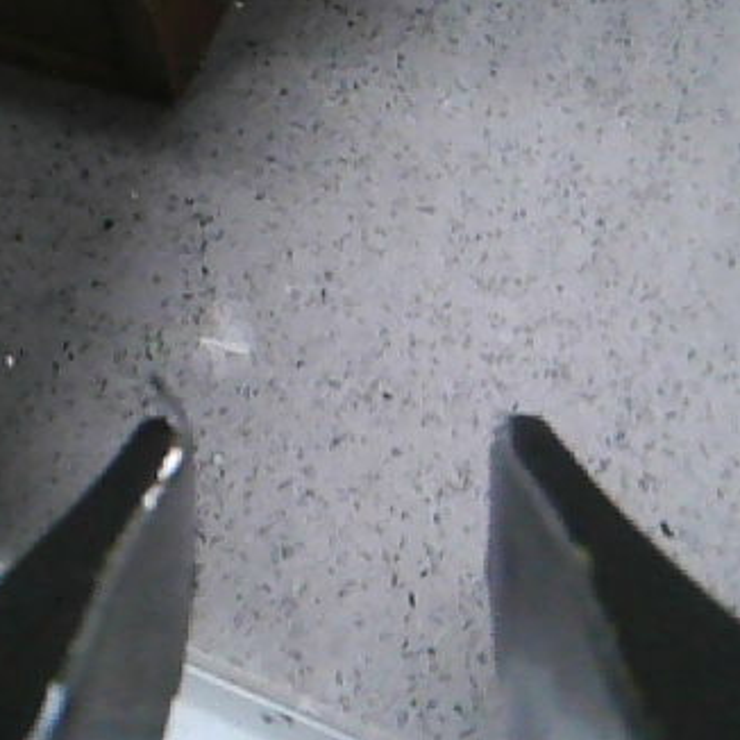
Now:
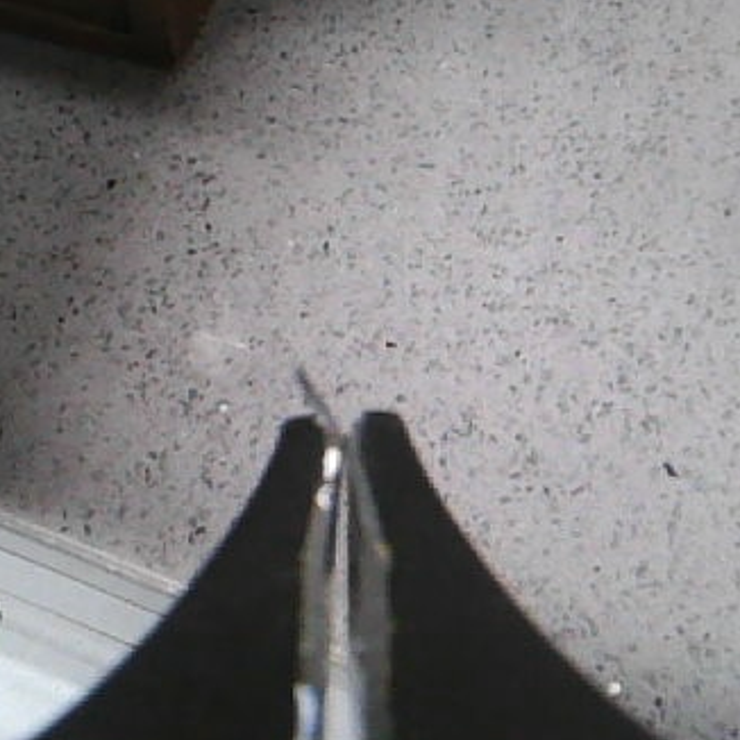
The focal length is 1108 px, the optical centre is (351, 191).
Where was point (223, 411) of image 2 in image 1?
[217, 463]
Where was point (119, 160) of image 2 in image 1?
[116, 199]
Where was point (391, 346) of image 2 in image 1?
[388, 397]
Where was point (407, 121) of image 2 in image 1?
[408, 162]
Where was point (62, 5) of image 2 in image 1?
[60, 42]
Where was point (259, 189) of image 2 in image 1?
[257, 232]
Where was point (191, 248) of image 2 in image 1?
[188, 293]
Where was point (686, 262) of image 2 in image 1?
[688, 314]
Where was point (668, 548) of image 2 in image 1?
hidden
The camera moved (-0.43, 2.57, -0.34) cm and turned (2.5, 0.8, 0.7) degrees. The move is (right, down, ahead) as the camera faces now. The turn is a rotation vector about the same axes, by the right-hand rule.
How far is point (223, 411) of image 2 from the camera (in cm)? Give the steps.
Match in image 1: (217, 463)
Lens distortion: small
Corrected for the turn = (217, 463) rotated by (-2.5, -0.8, -0.7) degrees = (203, 517)
Shift in y = 517 − 411 = 106 px
Pixels from centre = 517 − 191 = 326 px
Depth = (focal length × move down − pixels from centre × move ahead) / shift = (1108 × 2.57 − 326 × (-0.34)) / 106 = (2847.56 − (-110.84)) / 106 = 2958.4 / 106 = 27.9 cm
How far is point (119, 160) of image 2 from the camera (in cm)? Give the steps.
Match in image 1: (116, 199)
Lens distortion: small
Corrected for the turn = (116, 199) rotated by (-2.5, -0.8, -0.7) degrees = (100, 250)
Shift in y = 250 − 160 = 90 px
Pixels from centre = 250 − 191 = 59 px
Depth = (focal length × move down − pixels from centre × move ahead) / shift = (1108 × 2.57 − 59 × (-0.34)) / 90 = (2847.56 − (-20.06)) / 90 = 2867.62 / 90 = 31.9 cm
